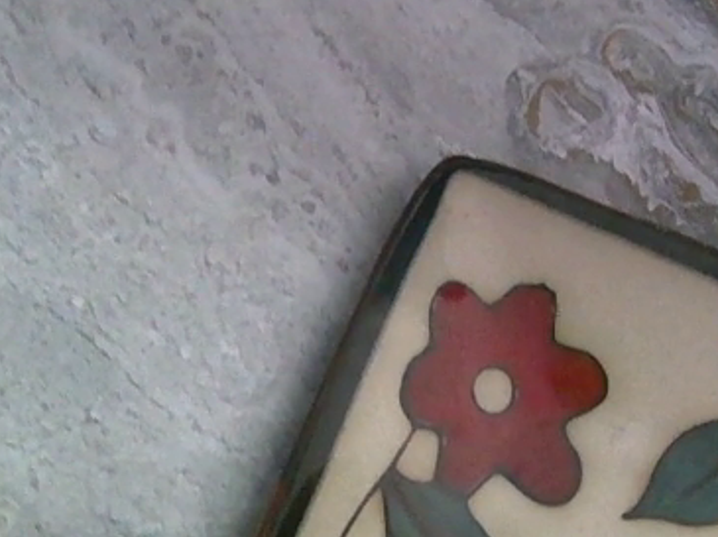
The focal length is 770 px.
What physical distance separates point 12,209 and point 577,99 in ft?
0.380

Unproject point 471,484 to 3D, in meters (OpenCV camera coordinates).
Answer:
(0.020, 0.039, 0.136)

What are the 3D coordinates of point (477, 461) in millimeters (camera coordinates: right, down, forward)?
(21, 35, 137)

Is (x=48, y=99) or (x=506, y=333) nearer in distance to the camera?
(x=48, y=99)

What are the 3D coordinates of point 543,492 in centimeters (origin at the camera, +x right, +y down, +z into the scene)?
(3.4, 4.1, 13.9)

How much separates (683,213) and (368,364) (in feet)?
0.292

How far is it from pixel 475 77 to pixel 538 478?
0.265ft

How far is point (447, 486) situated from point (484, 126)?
7.3 cm

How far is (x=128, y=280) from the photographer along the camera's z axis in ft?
0.421

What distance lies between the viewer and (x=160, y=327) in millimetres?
129

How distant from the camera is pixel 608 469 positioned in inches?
5.64

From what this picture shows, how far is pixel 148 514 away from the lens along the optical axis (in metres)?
0.125

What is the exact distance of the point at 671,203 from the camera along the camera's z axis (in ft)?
0.582

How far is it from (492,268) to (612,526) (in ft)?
0.177

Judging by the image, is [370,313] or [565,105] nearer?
[370,313]

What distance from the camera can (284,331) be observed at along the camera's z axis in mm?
138

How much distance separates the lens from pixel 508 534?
13.6 centimetres

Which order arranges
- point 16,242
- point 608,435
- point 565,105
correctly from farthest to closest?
point 565,105 → point 608,435 → point 16,242

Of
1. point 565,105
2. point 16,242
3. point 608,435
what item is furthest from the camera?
point 565,105

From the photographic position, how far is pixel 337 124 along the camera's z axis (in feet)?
0.480

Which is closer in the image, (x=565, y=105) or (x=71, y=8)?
(x=71, y=8)

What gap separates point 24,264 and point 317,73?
62mm

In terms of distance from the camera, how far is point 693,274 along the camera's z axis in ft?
0.521
